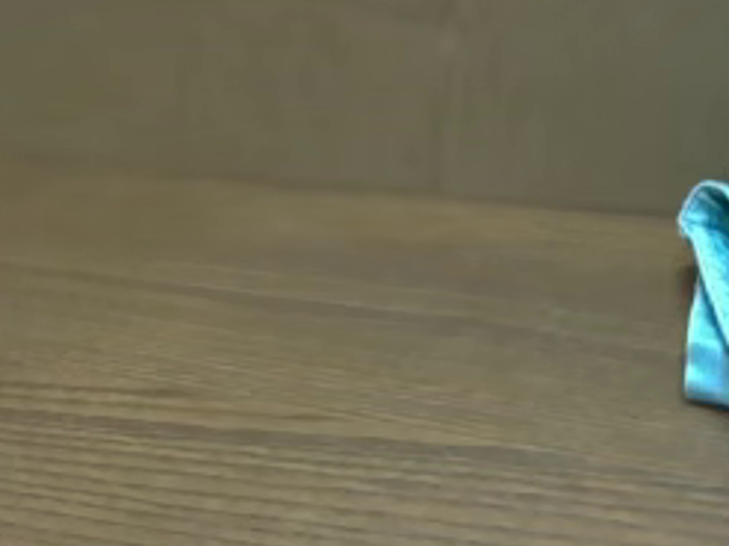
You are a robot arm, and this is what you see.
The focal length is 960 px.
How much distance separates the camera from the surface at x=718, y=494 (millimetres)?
386 mm
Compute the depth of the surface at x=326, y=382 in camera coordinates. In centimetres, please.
45.7 cm
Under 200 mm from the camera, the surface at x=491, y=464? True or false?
false
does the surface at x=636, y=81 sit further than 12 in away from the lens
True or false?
true
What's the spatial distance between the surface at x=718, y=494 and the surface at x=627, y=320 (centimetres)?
13.3 cm
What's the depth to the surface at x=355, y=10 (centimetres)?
59.8 cm
